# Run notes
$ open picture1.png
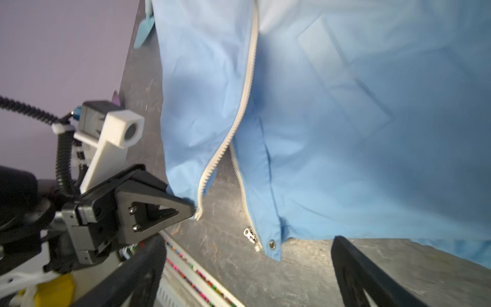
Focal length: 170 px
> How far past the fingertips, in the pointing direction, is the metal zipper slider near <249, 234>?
132mm
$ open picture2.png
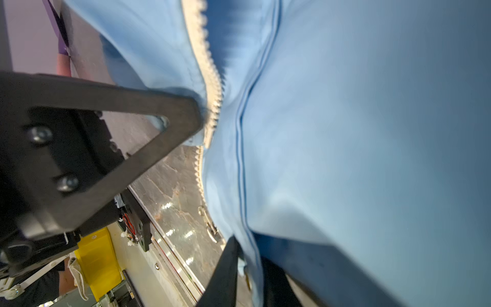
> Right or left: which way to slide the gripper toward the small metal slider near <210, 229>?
left
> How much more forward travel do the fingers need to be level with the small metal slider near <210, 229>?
31mm
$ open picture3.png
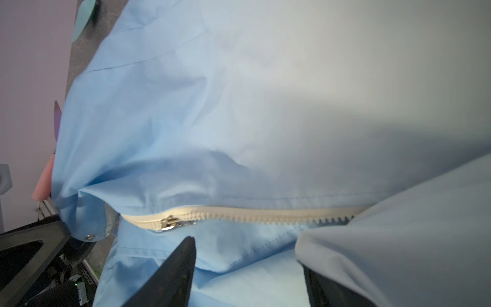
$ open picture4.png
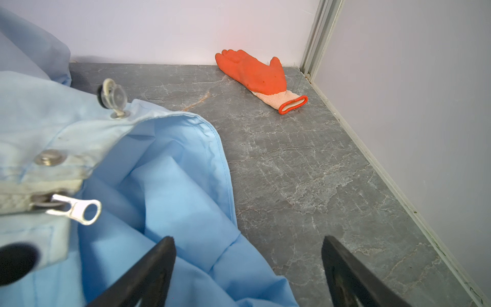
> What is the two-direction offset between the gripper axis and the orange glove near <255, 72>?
right: 18mm, then up: 60mm
